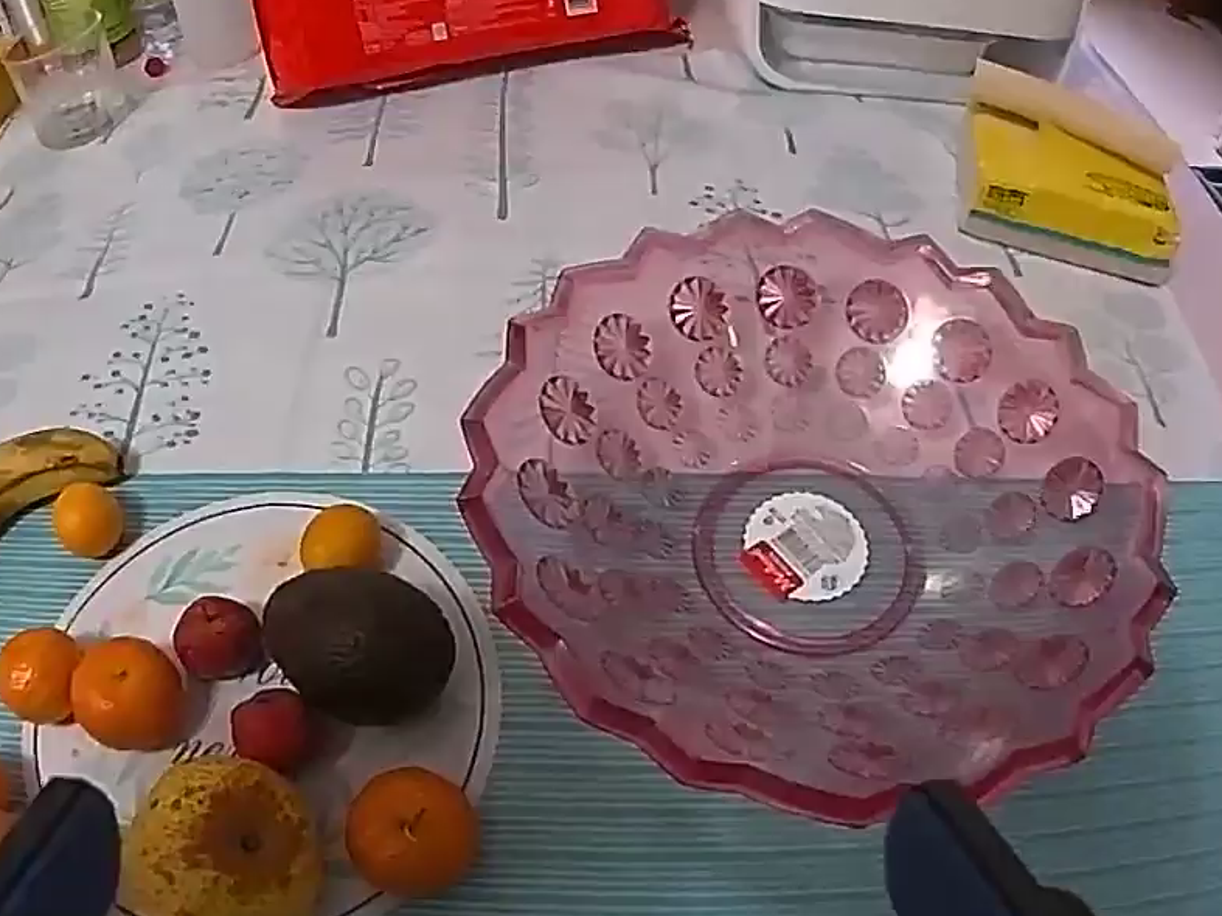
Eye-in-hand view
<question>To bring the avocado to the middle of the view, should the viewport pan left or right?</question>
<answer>left</answer>
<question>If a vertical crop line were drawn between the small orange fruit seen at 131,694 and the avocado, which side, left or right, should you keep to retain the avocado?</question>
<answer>right</answer>
